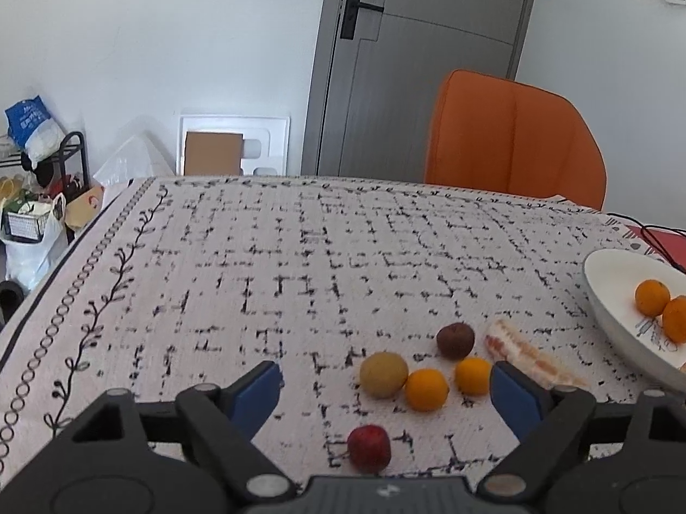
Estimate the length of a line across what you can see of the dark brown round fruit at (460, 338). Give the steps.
True size: about 2.5 cm
Endpoints: (438, 349), (474, 333)
Apparent size = sqrt((474 - 438)^2 + (349 - 333)^2) = 39 px
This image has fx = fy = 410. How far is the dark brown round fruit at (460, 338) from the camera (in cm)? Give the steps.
Depth = focal length * true size / apparent size = 410 * 2.5 / 39 = 26.3 cm
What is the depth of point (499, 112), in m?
0.782
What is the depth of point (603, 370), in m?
0.272
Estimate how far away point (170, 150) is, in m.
1.476
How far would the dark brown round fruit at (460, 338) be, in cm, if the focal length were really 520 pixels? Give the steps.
Depth = focal length * true size / apparent size = 520 * 2.5 / 39 = 33.3 cm
